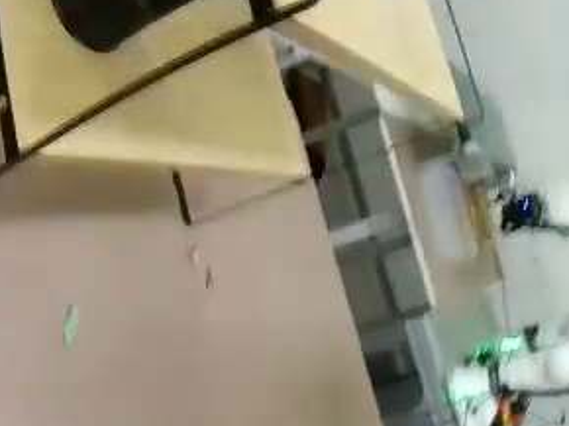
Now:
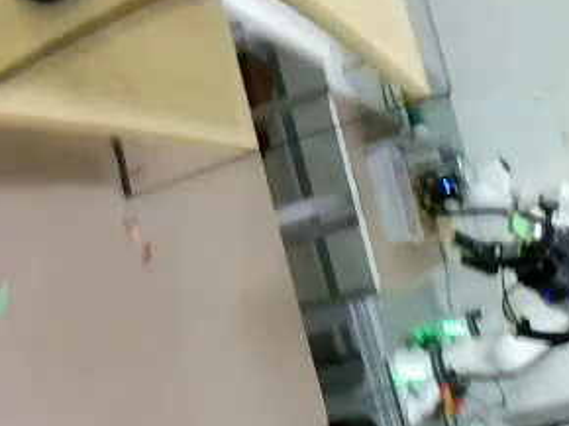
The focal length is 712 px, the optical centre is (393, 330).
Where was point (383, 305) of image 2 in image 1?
[440, 322]
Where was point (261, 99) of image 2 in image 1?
[316, 122]
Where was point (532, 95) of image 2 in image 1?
out of view
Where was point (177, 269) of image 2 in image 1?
[236, 293]
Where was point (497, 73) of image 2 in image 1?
[545, 90]
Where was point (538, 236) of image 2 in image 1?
moved
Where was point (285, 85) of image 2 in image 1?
[339, 106]
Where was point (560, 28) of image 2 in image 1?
out of view
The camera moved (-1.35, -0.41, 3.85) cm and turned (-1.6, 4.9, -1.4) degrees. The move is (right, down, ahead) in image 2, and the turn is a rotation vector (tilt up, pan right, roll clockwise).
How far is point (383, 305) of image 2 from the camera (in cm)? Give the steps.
Same point in image 1: (440, 322)
Lens distortion: small
Without the rotation = (440, 322) rotated by (1.6, -4.9, 1.4) degrees = (379, 303)
Shift in x = 379 - 383 = -4 px, too small to triangulate
Depth ≈ 212.9 cm
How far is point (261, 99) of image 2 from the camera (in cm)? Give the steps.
Same point in image 1: (316, 122)
Lens distortion: too large to triangulate
Depth ≈ 345.5 cm
